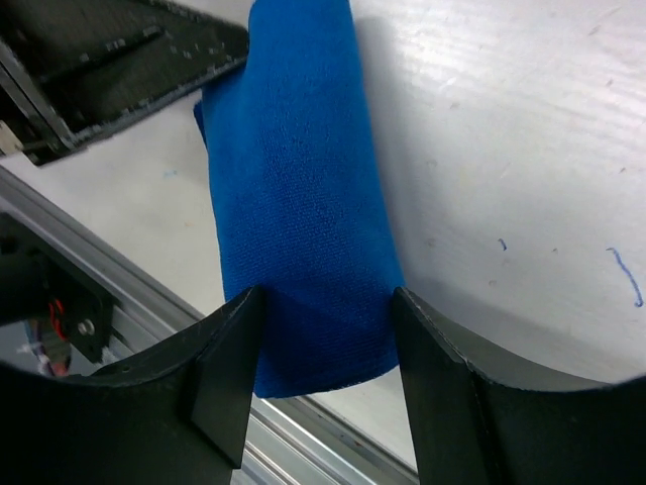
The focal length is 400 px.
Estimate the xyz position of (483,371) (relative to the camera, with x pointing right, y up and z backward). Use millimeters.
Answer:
(28, -22, -72)

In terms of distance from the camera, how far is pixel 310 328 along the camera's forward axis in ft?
0.46

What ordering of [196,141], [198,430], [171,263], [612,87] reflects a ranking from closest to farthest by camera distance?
[198,430] < [612,87] < [196,141] < [171,263]

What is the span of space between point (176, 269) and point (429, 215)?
0.19 meters

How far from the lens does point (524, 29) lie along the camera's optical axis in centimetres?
14.9

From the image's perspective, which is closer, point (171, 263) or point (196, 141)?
point (196, 141)

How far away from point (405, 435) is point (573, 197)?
14.2 centimetres

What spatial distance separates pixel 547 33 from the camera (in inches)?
5.73

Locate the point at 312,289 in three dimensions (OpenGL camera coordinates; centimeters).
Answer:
(-0.7, -1.4, -14.0)

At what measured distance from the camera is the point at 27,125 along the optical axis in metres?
0.14

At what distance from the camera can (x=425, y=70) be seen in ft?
0.56

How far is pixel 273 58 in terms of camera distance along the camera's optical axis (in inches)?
6.06

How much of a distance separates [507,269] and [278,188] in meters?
0.10

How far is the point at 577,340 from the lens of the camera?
0.515ft

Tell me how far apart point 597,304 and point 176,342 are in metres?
0.15

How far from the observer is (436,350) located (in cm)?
8.9

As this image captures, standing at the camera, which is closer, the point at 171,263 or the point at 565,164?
the point at 565,164
